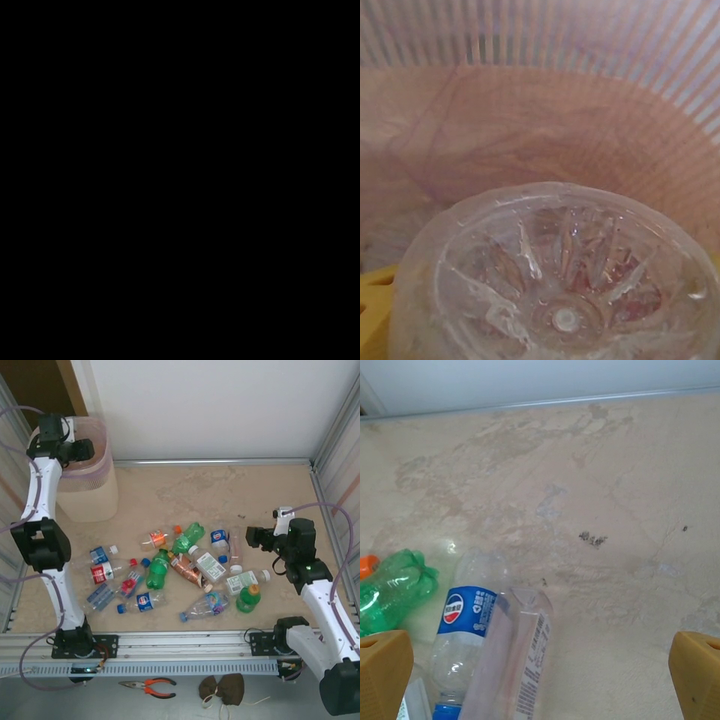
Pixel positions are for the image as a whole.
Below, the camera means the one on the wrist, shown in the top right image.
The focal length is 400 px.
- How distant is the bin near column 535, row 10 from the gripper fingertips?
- Roughly 84 millimetres.
